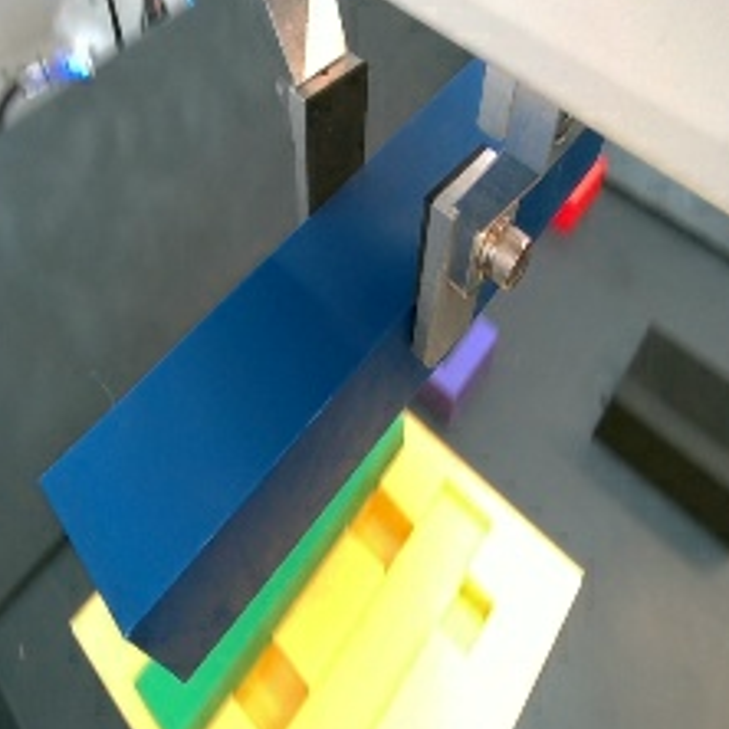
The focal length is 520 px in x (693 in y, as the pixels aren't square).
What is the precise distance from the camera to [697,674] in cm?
35.2

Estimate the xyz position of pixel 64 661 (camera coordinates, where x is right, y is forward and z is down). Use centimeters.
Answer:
(-21.2, 35.0, 15.7)

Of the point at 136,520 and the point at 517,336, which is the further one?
the point at 517,336

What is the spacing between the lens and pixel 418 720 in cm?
29.0

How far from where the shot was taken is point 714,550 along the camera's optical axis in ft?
1.285

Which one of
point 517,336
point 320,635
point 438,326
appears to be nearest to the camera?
point 438,326

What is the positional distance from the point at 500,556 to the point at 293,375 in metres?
0.241

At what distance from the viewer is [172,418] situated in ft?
0.426

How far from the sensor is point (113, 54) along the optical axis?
0.398m

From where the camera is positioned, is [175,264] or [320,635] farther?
[175,264]

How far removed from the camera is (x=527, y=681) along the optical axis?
11.79 inches

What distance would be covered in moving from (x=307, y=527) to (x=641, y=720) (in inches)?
11.93

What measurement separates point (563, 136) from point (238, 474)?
94 millimetres

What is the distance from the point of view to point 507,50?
0.235 ft

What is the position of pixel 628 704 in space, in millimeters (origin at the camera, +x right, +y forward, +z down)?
(177, 343, 171)

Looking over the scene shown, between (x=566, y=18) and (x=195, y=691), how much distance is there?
0.288 m

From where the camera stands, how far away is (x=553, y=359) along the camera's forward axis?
18.59 inches

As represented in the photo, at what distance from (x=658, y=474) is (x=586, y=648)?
0.402 feet

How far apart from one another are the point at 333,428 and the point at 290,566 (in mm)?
179

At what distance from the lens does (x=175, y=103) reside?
427 mm

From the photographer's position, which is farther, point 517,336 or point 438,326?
point 517,336

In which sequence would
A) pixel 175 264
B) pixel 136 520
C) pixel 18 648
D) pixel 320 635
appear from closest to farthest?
1. pixel 136 520
2. pixel 320 635
3. pixel 18 648
4. pixel 175 264

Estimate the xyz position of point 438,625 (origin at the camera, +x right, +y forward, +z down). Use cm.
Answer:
(4.8, 33.5, 12.8)
